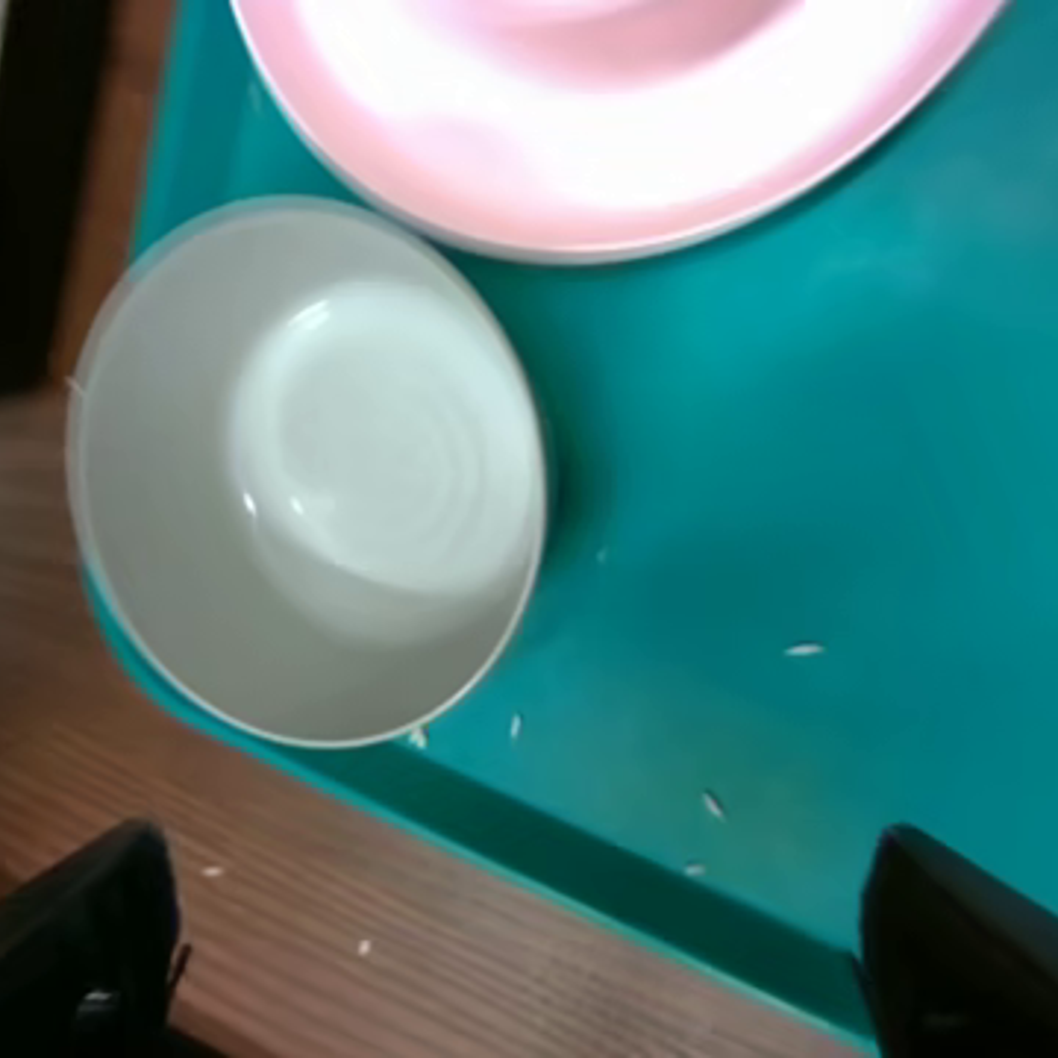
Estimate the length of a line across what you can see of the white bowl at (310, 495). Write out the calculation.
Actual span ≈ 12.3 cm
Opposite edges: (307, 201), (307, 745)
Span in pixels = 745 - 201 = 544 px
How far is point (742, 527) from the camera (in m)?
0.224
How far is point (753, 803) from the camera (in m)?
0.234
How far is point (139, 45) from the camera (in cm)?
25.8
